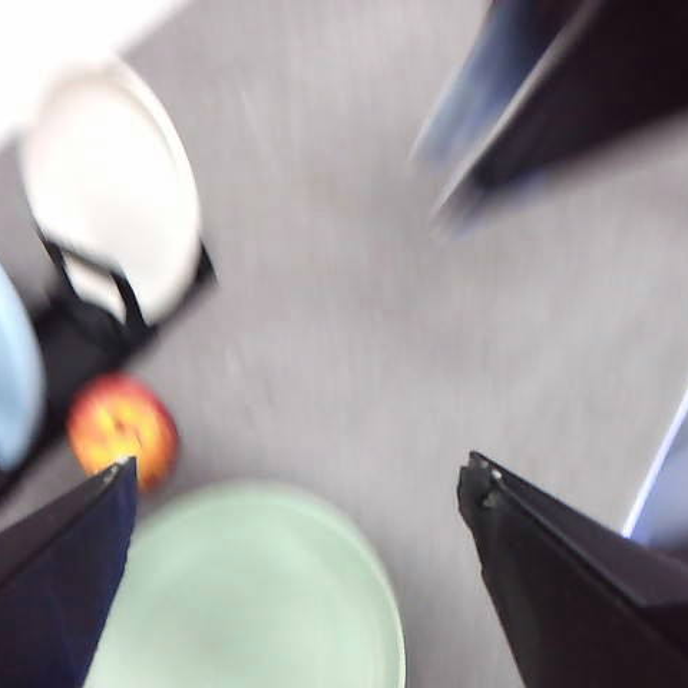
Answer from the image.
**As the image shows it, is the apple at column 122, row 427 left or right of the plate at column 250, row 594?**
left

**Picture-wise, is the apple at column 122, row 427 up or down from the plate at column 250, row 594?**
up

